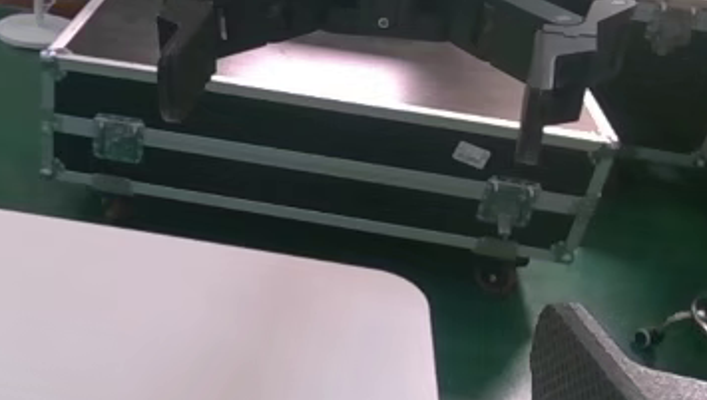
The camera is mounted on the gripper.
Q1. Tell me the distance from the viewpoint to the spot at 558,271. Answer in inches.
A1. 94.9 inches

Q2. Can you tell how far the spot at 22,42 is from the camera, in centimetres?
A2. 303.4 centimetres

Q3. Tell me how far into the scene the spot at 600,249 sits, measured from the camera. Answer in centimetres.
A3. 256.0 centimetres

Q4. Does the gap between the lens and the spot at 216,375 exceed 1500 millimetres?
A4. no

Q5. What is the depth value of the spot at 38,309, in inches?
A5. 28.2 inches

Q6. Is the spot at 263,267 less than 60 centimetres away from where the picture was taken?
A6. no

